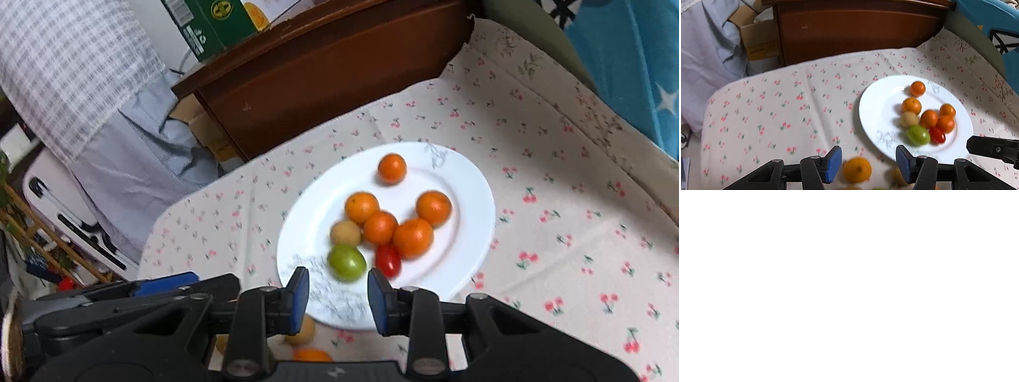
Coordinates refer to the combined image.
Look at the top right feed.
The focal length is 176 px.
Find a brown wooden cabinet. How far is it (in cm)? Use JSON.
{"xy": [855, 22], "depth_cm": 38.5}
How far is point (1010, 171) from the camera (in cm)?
22.8
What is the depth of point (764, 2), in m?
0.273
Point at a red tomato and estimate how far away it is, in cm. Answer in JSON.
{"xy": [937, 135], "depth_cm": 25.1}
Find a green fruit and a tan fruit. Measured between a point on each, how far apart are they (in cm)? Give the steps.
Green fruit: at (918, 134), depth ≈ 24.1 cm
Tan fruit: at (909, 120), depth ≈ 25.8 cm
Difference in the image plane ≈ 2.2 cm
Depth difference = 25.8 - 24.1 = 1.7 cm
Straight-line distance = √(difference in the image plane² + depth difference²) = √(2.2² + 1.7²) = 2.8 cm
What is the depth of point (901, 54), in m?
0.435
